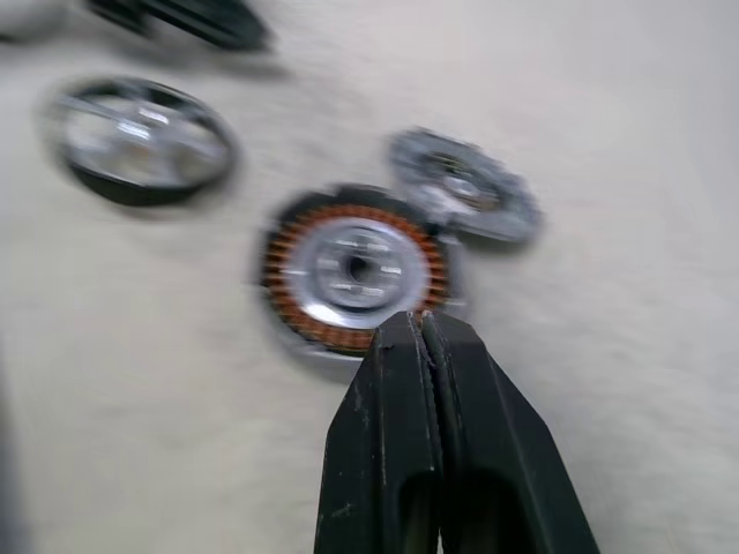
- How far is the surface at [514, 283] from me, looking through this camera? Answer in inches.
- Roughly 9.1 in.
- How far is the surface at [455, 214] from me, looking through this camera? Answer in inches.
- Roughly 8.4 in.
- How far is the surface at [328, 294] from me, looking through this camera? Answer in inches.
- Roughly 7.4 in.
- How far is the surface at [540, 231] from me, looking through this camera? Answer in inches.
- Roughly 10.0 in.
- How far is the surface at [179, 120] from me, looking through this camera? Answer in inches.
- Roughly 9.6 in.
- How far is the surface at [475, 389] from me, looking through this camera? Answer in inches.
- Roughly 2.7 in.
